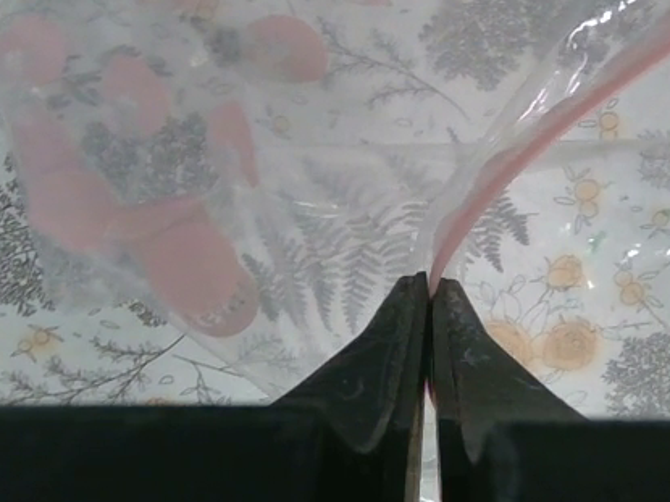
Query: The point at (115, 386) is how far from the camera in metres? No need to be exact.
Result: 0.37 metres.
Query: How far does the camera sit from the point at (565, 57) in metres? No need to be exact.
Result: 0.33 metres.
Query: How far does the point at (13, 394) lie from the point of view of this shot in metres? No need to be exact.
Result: 0.37 metres.
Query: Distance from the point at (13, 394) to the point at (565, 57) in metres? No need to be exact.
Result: 0.32 metres.
